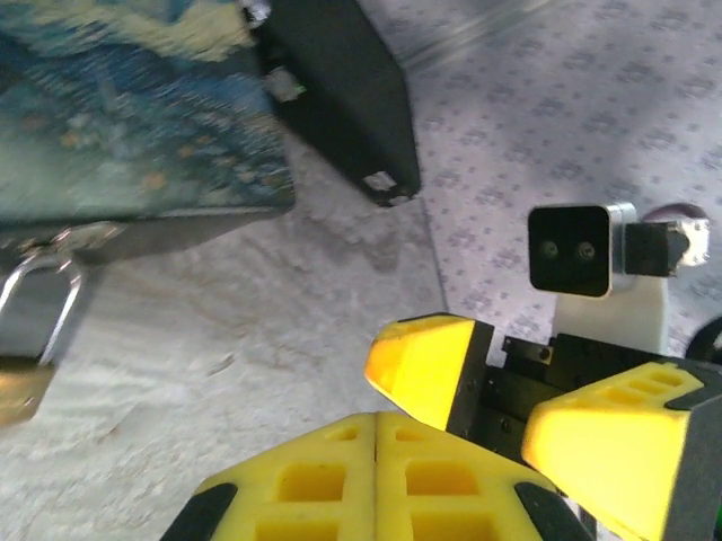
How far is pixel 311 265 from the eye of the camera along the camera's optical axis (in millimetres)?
399

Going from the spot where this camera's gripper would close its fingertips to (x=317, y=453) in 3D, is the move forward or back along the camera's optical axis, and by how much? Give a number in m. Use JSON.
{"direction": "back", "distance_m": 0.021}

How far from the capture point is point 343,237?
0.466 m

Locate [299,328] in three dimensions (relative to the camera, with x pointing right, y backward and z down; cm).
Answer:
(-5.4, -36.0, 4.6)

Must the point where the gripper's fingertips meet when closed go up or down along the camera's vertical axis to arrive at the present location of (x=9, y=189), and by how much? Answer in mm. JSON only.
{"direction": "up", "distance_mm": 57}

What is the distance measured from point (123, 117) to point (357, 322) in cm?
31.4

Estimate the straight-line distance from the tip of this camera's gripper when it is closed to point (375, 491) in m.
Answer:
0.032

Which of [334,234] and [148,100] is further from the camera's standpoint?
[334,234]

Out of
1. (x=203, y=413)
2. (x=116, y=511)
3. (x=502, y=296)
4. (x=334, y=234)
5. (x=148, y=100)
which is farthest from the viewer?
(x=502, y=296)

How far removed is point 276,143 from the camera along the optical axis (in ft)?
0.796

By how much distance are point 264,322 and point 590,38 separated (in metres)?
0.722

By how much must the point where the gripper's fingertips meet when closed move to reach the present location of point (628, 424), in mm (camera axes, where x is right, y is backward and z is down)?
(66, -19, 4)

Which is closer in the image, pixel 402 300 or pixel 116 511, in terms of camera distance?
pixel 116 511

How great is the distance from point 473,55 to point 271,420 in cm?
75.8

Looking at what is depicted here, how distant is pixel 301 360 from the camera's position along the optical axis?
352 millimetres

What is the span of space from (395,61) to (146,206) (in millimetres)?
500

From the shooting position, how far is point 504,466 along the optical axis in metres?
0.067

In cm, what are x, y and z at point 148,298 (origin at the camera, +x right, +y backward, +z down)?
(-12.2, -24.6, 1.5)

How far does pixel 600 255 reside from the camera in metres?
0.188

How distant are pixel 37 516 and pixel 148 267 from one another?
126 mm

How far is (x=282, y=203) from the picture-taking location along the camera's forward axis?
233mm

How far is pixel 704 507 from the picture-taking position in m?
0.120

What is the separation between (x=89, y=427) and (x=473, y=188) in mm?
704

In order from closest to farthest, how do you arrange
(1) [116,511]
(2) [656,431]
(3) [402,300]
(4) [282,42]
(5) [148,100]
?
(2) [656,431], (5) [148,100], (1) [116,511], (4) [282,42], (3) [402,300]

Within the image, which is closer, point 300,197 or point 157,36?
point 157,36

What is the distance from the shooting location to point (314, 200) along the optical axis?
1.422ft

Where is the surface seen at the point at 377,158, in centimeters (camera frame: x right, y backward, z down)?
(1.1, -46.0, -11.7)
